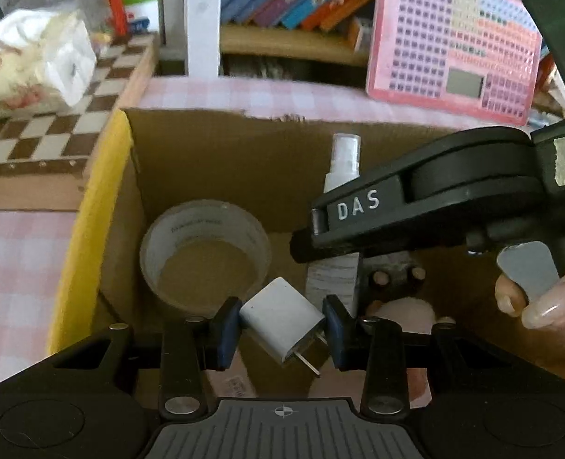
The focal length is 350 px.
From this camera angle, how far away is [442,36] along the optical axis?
1.274 feet

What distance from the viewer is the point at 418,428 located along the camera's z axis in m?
0.05

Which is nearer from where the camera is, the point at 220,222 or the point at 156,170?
the point at 156,170

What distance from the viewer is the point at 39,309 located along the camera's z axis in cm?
21.0

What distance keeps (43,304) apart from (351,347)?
0.23 metres

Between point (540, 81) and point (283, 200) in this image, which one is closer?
point (283, 200)

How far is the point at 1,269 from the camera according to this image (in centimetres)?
22.1

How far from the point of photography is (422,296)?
0.26m

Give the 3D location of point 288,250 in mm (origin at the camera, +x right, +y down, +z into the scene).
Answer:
(5, 16, 269)

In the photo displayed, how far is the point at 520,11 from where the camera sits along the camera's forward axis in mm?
368

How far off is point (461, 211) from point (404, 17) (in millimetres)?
414

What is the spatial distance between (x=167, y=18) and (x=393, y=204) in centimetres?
47.0

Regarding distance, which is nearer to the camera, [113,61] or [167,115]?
[167,115]

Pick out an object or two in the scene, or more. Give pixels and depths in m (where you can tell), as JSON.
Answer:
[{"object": "bottle", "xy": [342, 164], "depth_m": 0.193}, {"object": "chessboard box", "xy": [61, 132], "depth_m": 0.256}, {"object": "cardboard box", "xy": [238, 160], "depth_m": 0.212}, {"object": "crumpled tissue pack", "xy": [34, 62], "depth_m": 0.222}, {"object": "white plug adapter", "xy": [282, 320], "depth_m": 0.126}, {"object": "box floor", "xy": [282, 252]}]

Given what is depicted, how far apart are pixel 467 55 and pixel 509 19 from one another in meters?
0.11

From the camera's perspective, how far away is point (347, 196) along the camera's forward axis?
112mm

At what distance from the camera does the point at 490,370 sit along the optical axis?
0.214 feet

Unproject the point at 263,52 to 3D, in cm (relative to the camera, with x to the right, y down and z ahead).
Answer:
(-2.6, -23.6, 42.2)
